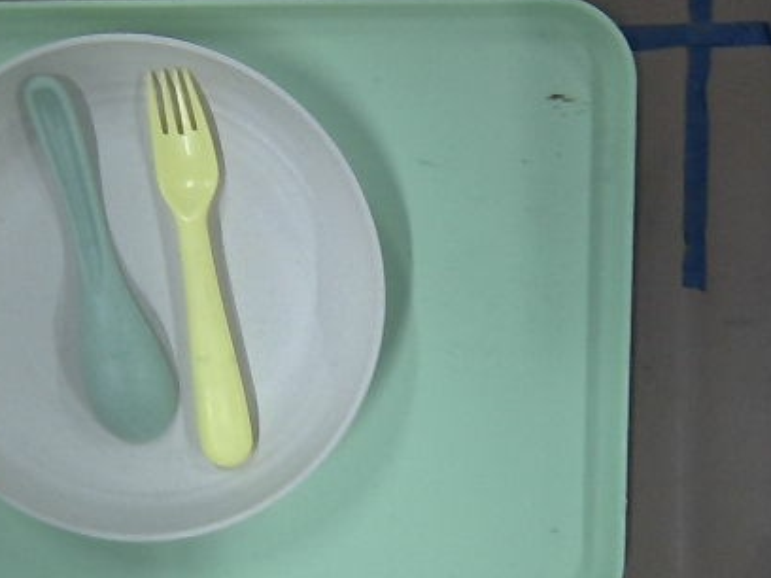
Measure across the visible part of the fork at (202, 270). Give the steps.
Actual span ≈ 16.1 cm
Endpoints: (172, 70), (233, 466)
Apparent span = √((233 - 172)² + (466 - 70)²) = 401 px
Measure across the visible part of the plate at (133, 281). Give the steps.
Actual span ≈ 20.1 cm
Endpoints: (133, 34), (133, 539)
Apparent span = 539 - 34 = 505 px
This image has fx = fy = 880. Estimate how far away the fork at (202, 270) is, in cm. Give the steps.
Depth = focal length · actual span / apparent span = 880 · 16.1 / 401 = 35.3 cm
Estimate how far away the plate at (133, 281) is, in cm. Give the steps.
Depth = focal length · actual span / apparent span = 880 · 20.1 / 505 = 35.0 cm
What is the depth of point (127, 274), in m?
0.365
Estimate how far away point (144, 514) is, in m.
0.378
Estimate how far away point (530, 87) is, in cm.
35.9
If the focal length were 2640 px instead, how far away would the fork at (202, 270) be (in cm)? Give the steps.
Depth = focal length · actual span / apparent span = 2640 · 16.1 / 401 = 106.0 cm
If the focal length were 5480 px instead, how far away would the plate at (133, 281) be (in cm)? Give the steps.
Depth = focal length · actual span / apparent span = 5480 · 20.1 / 505 = 218.1 cm
